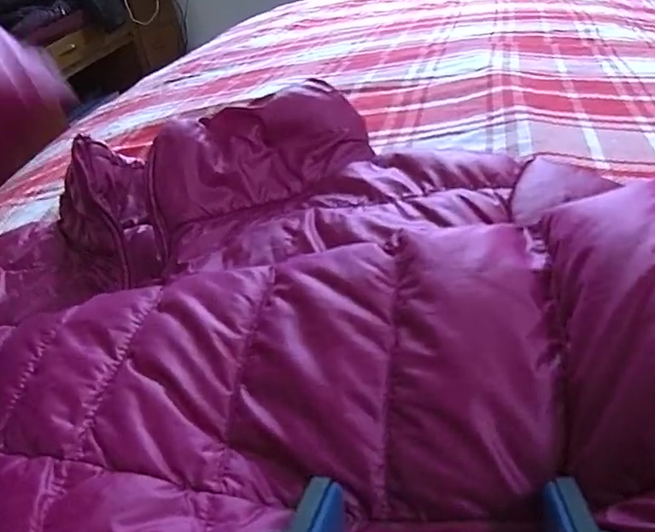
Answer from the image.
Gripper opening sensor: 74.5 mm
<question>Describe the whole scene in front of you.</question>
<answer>A shiny magenta quilted puffer jacket is spread out on a bed with a red and white plaid cover, its collar standing up. Two blue gripper fingertips show at the bottom edge. Wooden furniture with a drawer is in the dim background at the upper left.</answer>
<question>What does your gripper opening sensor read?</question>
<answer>My gripper opening sensor reads 74.5 mm.</answer>
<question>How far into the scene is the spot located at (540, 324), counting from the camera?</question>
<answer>approximately 12.3 centimetres</answer>
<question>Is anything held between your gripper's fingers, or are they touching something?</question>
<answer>Nothing clearly held; possibly touching the puffer jacket</answer>
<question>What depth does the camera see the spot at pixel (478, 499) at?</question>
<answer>approximately 10.7 centimetres</answer>
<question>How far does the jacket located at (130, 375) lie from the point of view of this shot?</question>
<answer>approximately 15.6 centimetres</answer>
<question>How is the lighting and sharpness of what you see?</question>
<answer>The scene is lit well enough to see the jacket's stitching, though the image is a little soft and the far left corner is dark.</answer>
